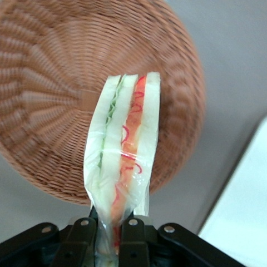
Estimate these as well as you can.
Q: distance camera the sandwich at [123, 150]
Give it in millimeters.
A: Approximately 135 millimeters
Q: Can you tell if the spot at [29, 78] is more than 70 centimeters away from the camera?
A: Nope
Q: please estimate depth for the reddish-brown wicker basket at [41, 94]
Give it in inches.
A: Approximately 12.4 inches
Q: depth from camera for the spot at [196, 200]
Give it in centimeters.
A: Approximately 34.8 centimeters
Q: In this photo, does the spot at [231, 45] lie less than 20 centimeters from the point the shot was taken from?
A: Nope
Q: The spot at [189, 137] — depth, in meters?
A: Approximately 0.260 meters
